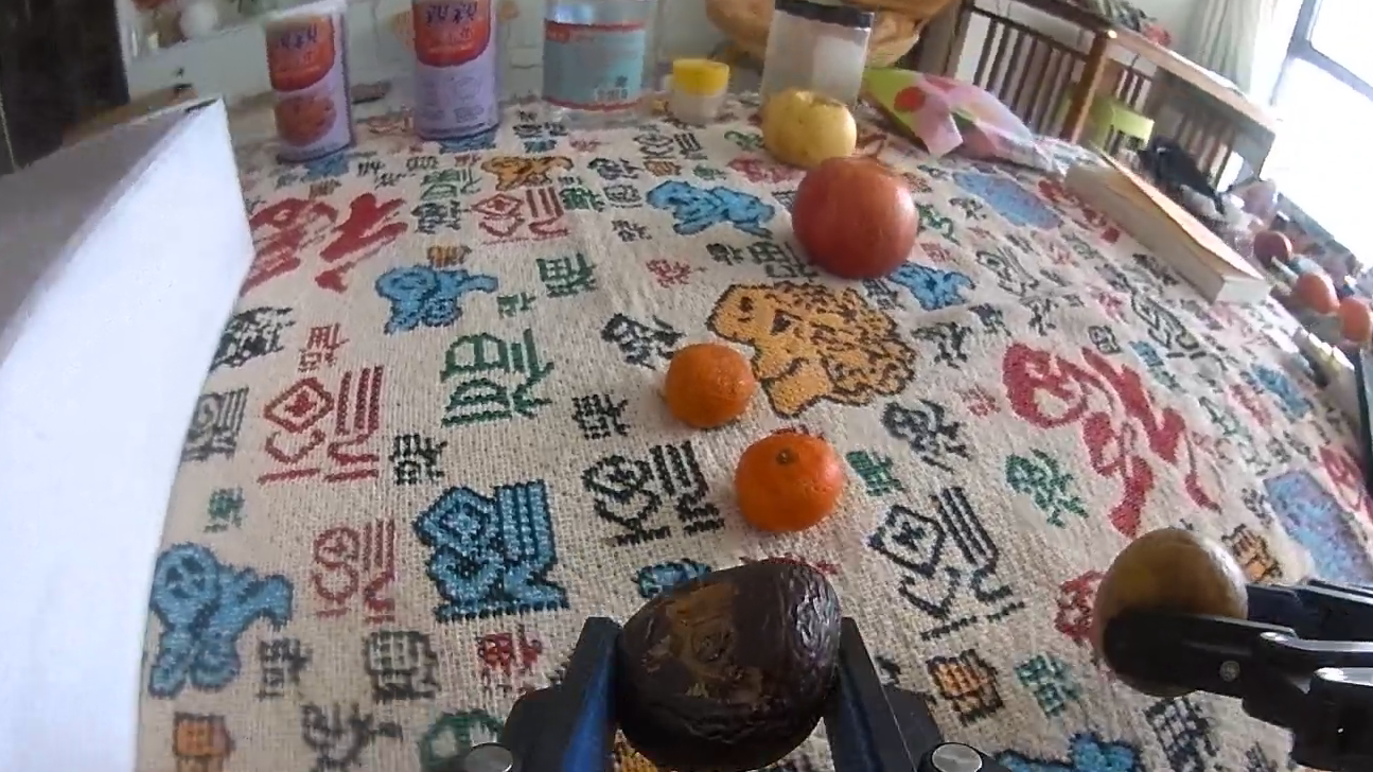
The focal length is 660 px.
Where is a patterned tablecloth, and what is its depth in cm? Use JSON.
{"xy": [1095, 425], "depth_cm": 27.9}
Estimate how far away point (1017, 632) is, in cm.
19.7
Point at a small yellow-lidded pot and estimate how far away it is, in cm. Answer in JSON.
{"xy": [700, 83], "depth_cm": 45.3}
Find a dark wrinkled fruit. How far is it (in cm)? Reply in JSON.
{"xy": [728, 669], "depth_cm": 10.3}
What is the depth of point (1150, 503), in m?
0.25
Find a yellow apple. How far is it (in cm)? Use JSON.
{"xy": [809, 125], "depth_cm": 40.2}
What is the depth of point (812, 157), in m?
0.42
